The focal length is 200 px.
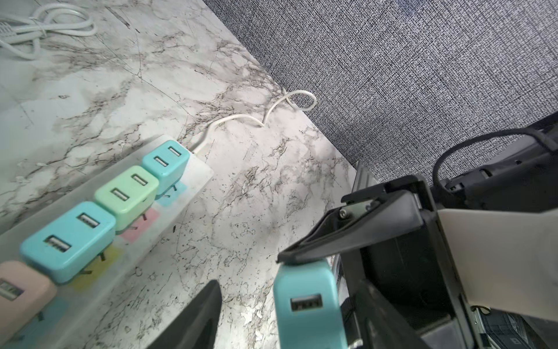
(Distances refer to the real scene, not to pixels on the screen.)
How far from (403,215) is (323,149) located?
44.8 cm

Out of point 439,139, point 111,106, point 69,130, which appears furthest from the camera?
point 439,139

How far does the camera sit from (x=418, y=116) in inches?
20.83

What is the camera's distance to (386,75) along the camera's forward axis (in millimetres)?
513

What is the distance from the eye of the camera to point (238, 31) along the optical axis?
1.975 feet

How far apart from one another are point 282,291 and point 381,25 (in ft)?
1.960

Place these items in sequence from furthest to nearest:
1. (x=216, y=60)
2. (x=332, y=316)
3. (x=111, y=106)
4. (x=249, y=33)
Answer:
(x=249, y=33), (x=216, y=60), (x=111, y=106), (x=332, y=316)

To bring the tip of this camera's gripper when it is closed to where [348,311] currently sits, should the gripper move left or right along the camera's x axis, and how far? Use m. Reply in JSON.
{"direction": "right", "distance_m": 0.037}

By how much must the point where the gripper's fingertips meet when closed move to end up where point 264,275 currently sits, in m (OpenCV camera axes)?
(-0.028, 0.073, 0.168)

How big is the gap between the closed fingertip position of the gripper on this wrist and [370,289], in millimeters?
39

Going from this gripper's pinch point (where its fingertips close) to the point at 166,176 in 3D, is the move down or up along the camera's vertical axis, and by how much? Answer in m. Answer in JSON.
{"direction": "up", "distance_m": 0.051}

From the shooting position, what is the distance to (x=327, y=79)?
572 millimetres

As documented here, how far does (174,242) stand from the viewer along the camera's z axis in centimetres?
21.8

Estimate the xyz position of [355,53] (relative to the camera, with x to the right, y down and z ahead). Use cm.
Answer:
(18.7, -30.7, 51.7)

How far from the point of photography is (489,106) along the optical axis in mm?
465

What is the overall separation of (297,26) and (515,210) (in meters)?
0.592

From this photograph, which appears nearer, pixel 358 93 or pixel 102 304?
pixel 102 304

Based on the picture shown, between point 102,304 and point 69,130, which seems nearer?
point 102,304

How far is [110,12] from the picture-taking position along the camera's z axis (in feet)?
1.038

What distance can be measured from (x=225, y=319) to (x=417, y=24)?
0.644 meters

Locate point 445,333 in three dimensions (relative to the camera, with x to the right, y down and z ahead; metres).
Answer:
(0.072, 0.065, 0.087)

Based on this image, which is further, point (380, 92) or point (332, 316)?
point (380, 92)

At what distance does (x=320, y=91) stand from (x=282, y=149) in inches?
10.95

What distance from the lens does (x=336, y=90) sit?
0.576m

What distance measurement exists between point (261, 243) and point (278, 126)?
26.9 cm

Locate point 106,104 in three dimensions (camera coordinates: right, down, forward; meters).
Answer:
(-0.224, -0.085, 0.244)

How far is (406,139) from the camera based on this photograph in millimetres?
565
